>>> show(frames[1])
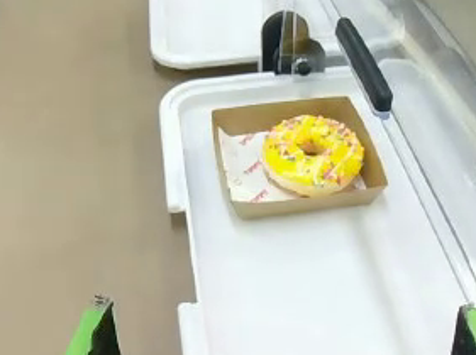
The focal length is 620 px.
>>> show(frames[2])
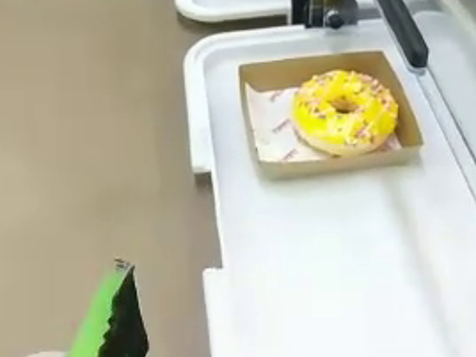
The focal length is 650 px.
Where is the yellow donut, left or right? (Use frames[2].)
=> right
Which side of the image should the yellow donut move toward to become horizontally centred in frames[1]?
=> left
